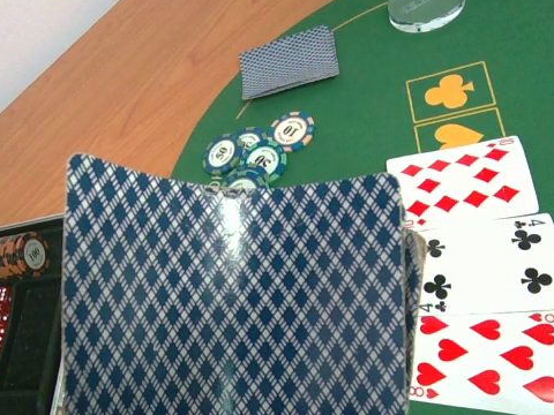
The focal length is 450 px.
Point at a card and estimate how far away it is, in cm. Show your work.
Location: (496, 362)
Opposite edges: (494, 315), (494, 410)
Apparent span = 410 - 315 = 95 px
Real span ≈ 5.3 cm
Distance from the camera = focal length · real span / apparent span = 450 · 5.3 / 95 = 25.1 cm
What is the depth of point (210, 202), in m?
0.074
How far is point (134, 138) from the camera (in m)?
0.452
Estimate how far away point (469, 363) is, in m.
0.250
